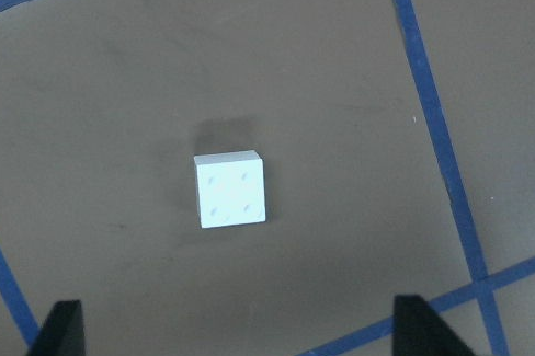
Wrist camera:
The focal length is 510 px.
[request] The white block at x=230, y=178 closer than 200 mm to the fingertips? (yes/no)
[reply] yes
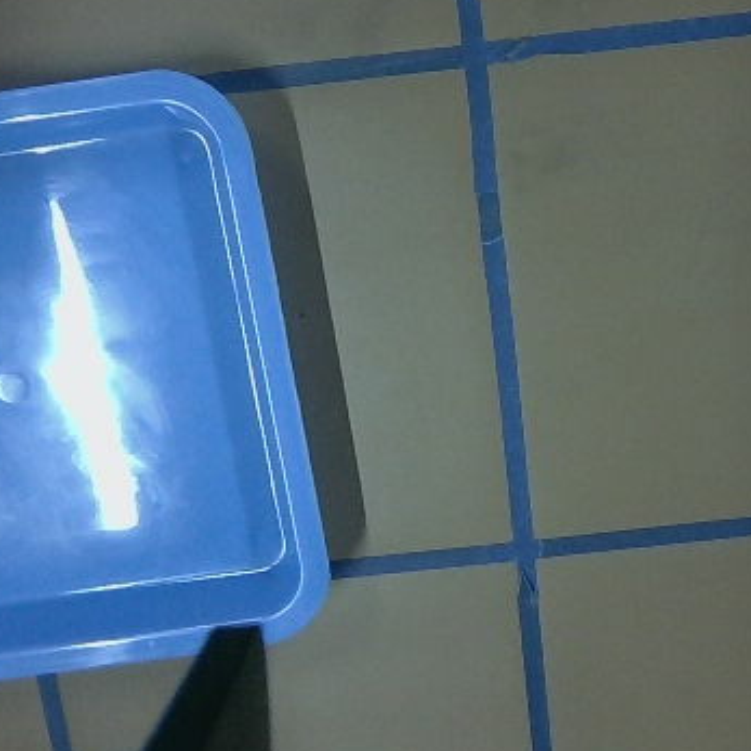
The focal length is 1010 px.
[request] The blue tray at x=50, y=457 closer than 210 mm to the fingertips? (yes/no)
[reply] no
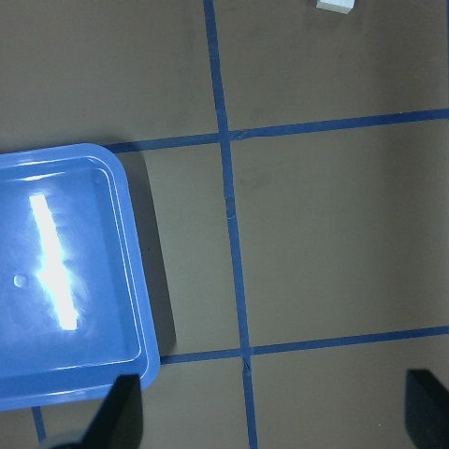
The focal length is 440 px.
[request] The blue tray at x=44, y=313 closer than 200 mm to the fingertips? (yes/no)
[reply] no
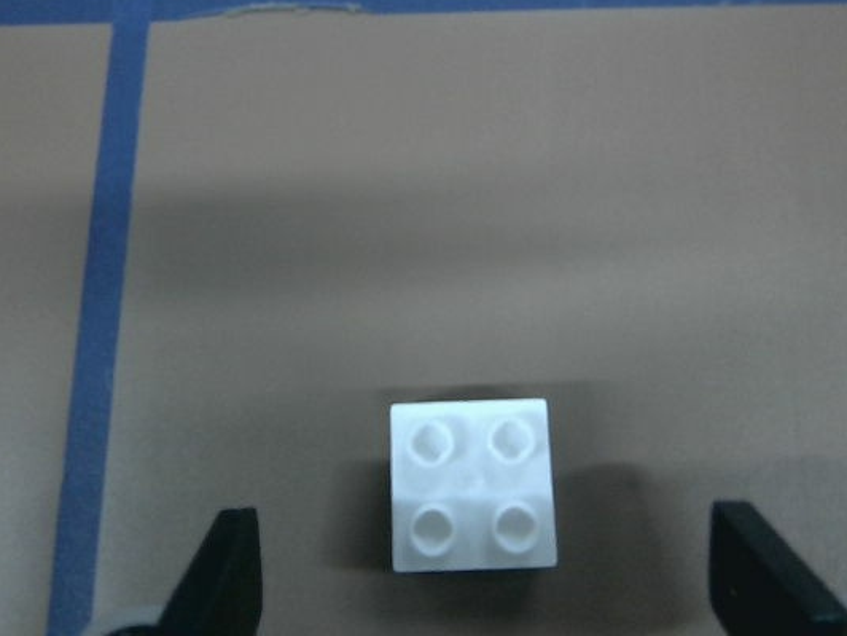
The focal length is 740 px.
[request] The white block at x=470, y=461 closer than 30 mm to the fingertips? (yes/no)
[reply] yes
